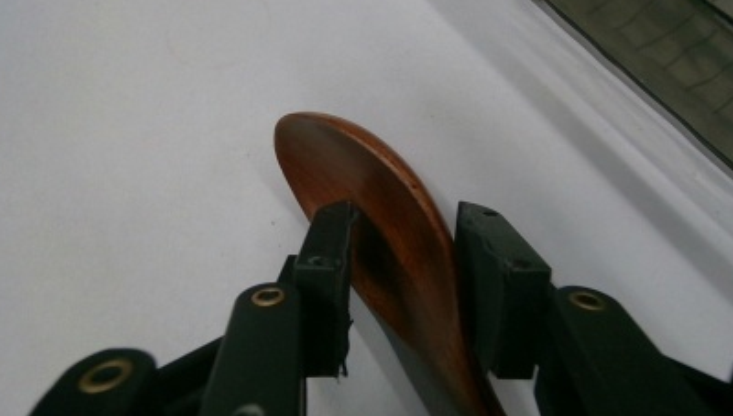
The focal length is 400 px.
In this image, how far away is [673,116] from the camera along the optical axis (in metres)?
0.122

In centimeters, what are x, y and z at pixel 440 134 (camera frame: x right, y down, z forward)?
(2.3, -2.3, 12.5)

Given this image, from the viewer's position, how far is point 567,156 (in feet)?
0.396

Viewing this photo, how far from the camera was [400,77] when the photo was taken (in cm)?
13.4

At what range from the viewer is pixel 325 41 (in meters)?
0.141

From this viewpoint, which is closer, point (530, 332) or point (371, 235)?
point (530, 332)

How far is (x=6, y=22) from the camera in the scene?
15.3 cm

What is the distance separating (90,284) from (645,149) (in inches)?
6.66

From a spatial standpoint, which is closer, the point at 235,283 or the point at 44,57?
the point at 235,283

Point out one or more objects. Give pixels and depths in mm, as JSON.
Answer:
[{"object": "wooden spoon", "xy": [380, 204], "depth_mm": 89}]

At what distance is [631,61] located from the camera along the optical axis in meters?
0.124

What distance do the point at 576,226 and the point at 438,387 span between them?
6.1 cm

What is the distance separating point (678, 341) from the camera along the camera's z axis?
101mm

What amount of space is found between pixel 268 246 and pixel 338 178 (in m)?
0.035

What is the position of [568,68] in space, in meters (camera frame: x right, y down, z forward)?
(0.068, -0.047, 0.132)

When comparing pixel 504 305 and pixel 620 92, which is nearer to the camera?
pixel 504 305

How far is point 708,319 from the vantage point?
0.102m

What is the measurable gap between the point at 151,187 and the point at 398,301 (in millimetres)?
87
